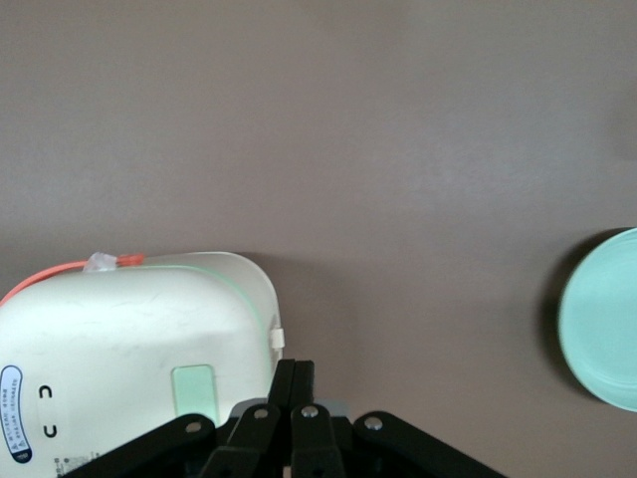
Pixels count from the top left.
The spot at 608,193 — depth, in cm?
40.7 cm

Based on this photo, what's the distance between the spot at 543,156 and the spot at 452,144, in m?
0.099 m

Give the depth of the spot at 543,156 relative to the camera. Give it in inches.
16.0 in

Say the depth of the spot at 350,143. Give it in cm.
40.6 cm

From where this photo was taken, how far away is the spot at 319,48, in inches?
15.7 in

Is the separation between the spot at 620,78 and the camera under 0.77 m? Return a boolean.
True

